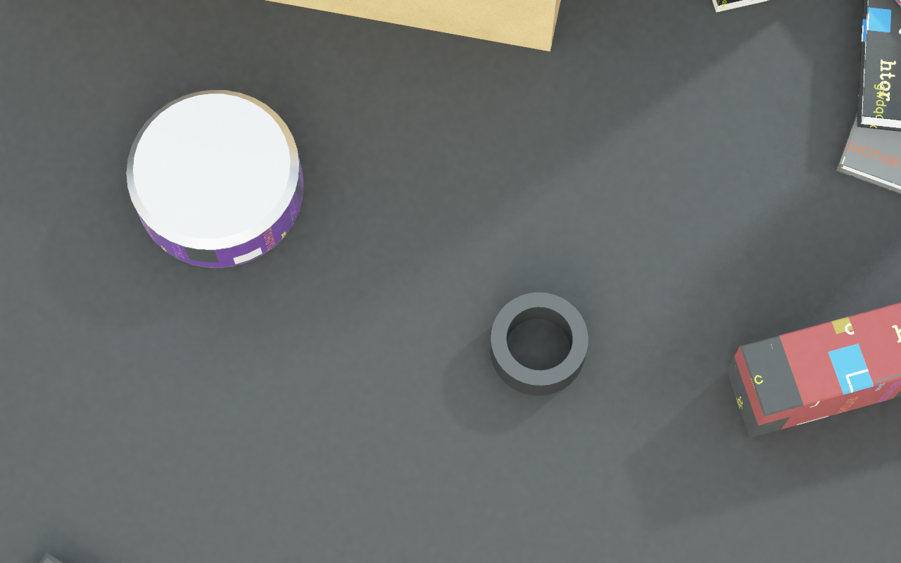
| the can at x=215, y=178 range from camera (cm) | 85.0 |
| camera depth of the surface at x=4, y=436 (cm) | 84.4 |
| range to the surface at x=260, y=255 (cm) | 86.9 |
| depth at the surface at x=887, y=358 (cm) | 81.0 |
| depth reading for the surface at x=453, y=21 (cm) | 90.0 |
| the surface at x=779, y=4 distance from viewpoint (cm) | 91.8 |
